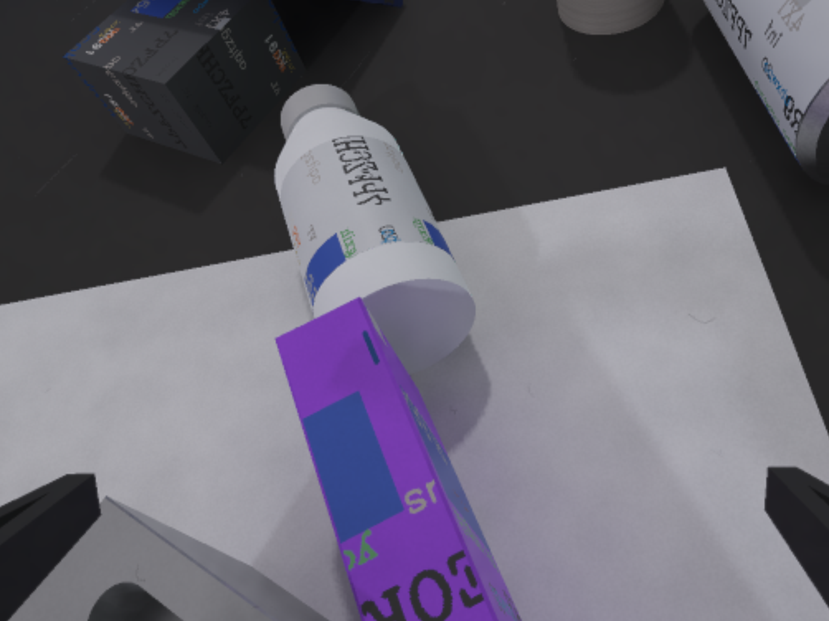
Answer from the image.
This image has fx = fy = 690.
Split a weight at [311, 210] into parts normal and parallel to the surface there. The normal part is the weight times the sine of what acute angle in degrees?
roughly 62°

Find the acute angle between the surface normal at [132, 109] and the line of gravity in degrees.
roughly 90°

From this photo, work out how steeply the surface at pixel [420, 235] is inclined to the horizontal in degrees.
roughly 47°

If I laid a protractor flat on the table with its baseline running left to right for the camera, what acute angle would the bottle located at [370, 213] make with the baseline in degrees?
roughly 71°

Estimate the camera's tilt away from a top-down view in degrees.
roughly 37°

